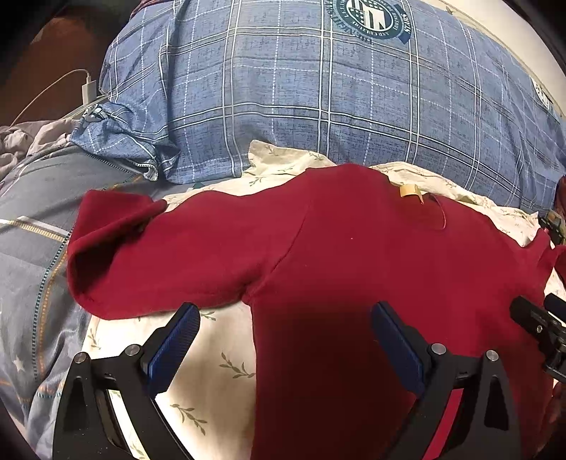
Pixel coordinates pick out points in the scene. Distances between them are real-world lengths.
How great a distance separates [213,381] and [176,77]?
47.4cm

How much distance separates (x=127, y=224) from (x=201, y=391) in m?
0.215

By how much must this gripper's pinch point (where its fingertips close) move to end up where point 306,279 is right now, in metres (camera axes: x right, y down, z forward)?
(0.018, -0.002, 0.047)

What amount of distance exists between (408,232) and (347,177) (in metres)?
0.110

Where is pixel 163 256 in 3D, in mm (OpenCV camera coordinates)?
(-122, 17, 199)

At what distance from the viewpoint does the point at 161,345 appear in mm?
70

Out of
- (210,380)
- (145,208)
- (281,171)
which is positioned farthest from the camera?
(281,171)

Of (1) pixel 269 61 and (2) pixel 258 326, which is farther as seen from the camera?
(1) pixel 269 61

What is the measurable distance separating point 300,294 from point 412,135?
405 millimetres

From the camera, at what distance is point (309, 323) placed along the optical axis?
0.506ft

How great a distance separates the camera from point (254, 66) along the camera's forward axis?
0.312 meters

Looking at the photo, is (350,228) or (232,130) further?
(232,130)

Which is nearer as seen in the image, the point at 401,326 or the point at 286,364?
the point at 401,326

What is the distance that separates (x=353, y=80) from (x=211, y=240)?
38.5 cm

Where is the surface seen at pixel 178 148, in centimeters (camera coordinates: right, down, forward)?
(-20.9, -18.1, 37.2)

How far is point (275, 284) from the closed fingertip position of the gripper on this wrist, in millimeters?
45

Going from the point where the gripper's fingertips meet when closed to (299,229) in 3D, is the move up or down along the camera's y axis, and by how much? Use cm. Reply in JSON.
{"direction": "up", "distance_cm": 4.4}

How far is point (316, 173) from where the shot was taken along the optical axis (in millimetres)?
284

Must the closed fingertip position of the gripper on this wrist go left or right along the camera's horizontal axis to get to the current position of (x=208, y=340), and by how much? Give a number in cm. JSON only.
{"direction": "left", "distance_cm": 6.0}

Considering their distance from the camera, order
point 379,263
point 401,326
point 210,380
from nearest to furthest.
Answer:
point 401,326 < point 210,380 < point 379,263

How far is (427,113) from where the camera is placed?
332 mm

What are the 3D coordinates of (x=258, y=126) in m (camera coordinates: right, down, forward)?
(-0.049, -0.206, 0.363)

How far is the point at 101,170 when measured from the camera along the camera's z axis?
26.4 cm

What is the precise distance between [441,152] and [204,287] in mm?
509

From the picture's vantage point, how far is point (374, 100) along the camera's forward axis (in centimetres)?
34.0

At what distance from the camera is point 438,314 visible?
152 mm

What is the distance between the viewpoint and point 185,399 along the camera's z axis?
0.119 meters
